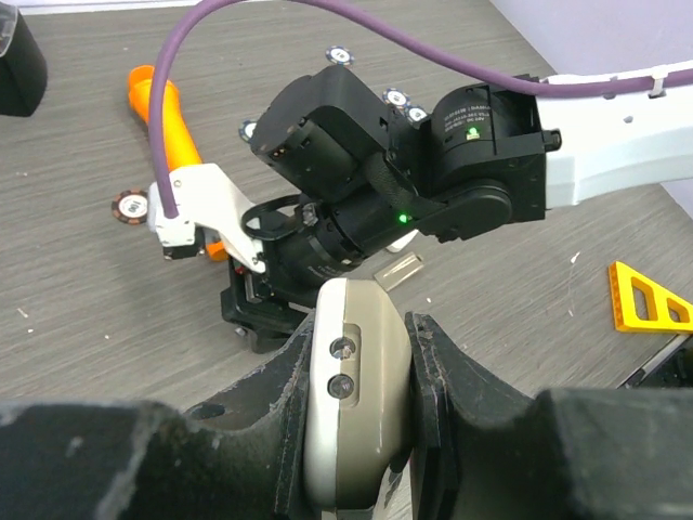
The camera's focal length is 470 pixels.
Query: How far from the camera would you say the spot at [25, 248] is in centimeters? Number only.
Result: 42.8
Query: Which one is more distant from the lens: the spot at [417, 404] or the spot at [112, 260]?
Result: spot at [112, 260]
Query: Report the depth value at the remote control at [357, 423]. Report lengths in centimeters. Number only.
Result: 8.6
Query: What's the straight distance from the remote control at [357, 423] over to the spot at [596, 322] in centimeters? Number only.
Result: 55.4
